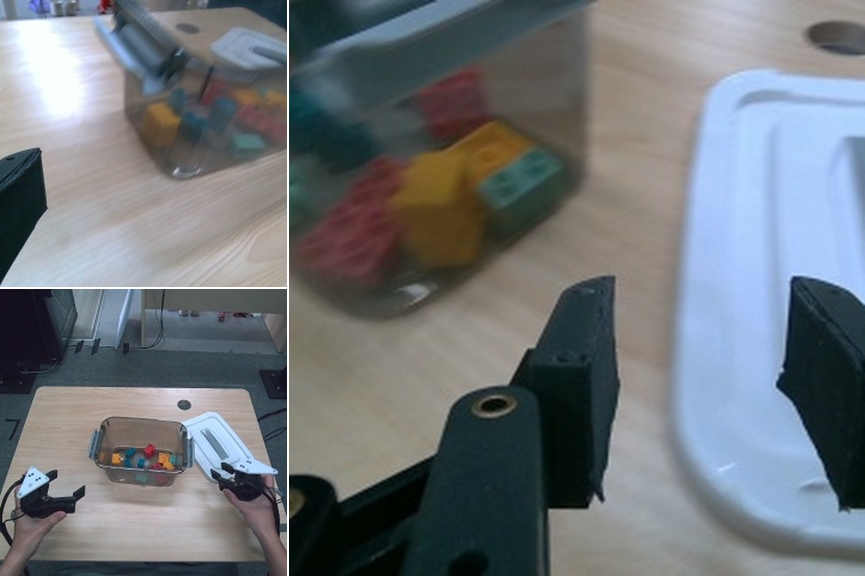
[request] How far are the spot at <439, 270> and the spot at <427, 253> from each other in m?
[reply] 0.008 meters
[request] What's the depth to the spot at <530, 198>?
A. 0.458 meters
B. 0.103 meters
C. 0.049 meters
D. 0.218 meters
[reply] D. 0.218 meters
[request] Tell me which of the spot at <515, 226> and the spot at <753, 387> is more distant from the lens.
A. the spot at <515, 226>
B. the spot at <753, 387>
[reply] A. the spot at <515, 226>
[request] Camera distance of the spot at <323, 75>?
A. 0.113 meters
B. 0.211 meters
C. 0.394 meters
[reply] A. 0.113 meters
[request] What's the camera depth reading for the spot at <427, 253>?
A. 0.208 meters
B. 0.148 meters
[reply] A. 0.208 meters
[request] Okay, the spot at <439, 270> versus the spot at <851, 452>: which one's closer to the camera?
A. the spot at <439, 270>
B. the spot at <851, 452>
[reply] B. the spot at <851, 452>
[request] What's the as-the-crow-flies distance from the spot at <515, 226> to the spot at <753, 387>?
A. 0.116 meters
B. 0.065 meters
[reply] A. 0.116 meters
[request] Distance between the spot at <530, 198> and the spot at <323, 75> please
A. 0.110 meters
B. 0.051 meters
[reply] A. 0.110 meters
